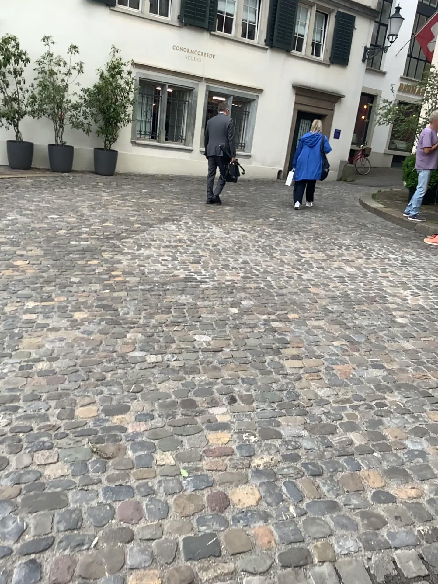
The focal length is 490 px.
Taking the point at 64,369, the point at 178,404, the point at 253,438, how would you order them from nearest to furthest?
the point at 253,438 < the point at 178,404 < the point at 64,369

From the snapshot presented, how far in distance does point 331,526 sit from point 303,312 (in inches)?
84.7

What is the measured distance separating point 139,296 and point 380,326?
6.07 feet

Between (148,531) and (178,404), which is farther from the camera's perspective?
(178,404)

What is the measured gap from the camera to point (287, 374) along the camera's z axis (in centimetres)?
279

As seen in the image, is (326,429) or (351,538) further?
(326,429)

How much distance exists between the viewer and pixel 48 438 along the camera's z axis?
81.5 inches

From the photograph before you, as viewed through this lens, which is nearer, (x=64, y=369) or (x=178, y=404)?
(x=178, y=404)

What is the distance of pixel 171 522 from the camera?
5.52 feet

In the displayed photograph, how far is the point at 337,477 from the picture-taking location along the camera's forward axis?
77.7 inches

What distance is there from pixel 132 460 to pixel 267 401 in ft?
2.63

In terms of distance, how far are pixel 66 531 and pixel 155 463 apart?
442 millimetres

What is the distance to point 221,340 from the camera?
3.16m

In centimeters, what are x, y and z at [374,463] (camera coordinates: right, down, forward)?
(67, 76, 207)

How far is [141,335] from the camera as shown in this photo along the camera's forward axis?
10.3ft

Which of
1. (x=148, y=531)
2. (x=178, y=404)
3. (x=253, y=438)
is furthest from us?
(x=178, y=404)

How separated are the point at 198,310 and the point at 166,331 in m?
0.45

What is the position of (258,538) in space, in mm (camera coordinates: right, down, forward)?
(135, 859, 1652)

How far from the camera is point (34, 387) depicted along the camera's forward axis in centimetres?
244

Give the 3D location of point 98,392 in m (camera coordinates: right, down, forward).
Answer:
(-0.60, 0.54, 2.44)

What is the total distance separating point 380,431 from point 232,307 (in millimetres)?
1652

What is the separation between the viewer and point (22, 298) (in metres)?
3.57

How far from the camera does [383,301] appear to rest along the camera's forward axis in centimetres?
417
